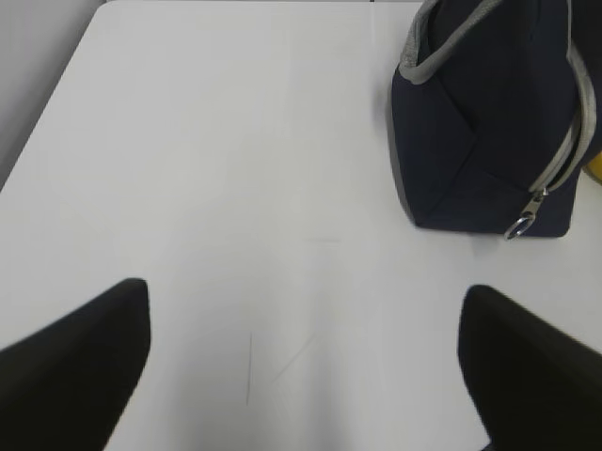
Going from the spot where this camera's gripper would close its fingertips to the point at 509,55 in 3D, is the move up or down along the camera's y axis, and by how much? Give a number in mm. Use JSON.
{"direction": "up", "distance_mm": 135}

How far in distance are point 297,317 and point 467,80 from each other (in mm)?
227

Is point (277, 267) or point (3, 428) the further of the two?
point (277, 267)

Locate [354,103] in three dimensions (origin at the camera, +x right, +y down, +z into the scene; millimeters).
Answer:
(63, -124, 543)

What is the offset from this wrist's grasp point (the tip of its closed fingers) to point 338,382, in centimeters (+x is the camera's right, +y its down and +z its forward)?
(2.6, 9.7, 22.5)

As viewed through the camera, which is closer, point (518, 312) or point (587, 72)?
point (518, 312)

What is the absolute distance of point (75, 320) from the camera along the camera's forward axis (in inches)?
3.63

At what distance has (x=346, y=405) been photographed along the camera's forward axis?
336 millimetres

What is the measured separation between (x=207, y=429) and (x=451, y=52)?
0.336 metres

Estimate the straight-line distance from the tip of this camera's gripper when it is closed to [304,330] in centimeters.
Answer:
25.9

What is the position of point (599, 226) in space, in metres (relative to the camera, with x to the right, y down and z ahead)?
(0.275, 0.016, 0.429)

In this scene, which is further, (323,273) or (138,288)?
(323,273)

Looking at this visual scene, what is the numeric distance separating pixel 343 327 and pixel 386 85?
0.318 m

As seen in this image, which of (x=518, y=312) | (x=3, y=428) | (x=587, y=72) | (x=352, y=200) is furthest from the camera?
(x=352, y=200)

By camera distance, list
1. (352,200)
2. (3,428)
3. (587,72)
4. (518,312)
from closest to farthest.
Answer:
(3,428)
(518,312)
(587,72)
(352,200)

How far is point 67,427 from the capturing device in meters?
0.082

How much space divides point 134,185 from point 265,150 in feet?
0.455

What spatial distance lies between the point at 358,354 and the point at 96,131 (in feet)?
1.207

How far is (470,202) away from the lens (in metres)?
0.379

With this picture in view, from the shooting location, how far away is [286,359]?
35.7cm

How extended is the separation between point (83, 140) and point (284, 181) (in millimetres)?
225

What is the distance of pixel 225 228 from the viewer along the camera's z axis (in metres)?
0.434

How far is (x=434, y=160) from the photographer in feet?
1.298

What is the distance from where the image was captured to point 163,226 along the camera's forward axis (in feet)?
1.427

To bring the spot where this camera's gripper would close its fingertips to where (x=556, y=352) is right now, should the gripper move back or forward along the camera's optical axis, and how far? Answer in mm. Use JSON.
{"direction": "back", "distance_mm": 35}

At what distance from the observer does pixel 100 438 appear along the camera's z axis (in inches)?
3.81

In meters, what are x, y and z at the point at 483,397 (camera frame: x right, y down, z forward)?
(0.042, 0.044, 0.109)
